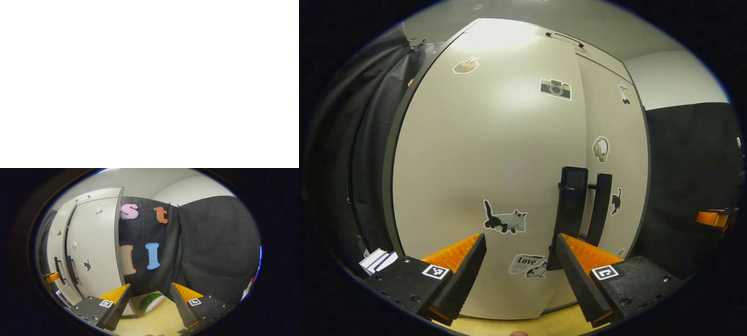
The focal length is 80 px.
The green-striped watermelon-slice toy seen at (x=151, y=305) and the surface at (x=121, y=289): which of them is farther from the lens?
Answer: The green-striped watermelon-slice toy seen at (x=151, y=305)
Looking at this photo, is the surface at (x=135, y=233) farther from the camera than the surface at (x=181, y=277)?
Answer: No
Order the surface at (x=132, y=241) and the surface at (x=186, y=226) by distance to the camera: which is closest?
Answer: The surface at (x=132, y=241)
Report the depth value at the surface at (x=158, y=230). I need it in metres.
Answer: Roughly 0.759 m
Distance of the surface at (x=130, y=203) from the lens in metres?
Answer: Roughly 0.622 m
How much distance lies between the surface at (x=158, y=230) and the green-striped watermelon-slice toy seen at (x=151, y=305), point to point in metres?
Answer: Roughly 0.793 m
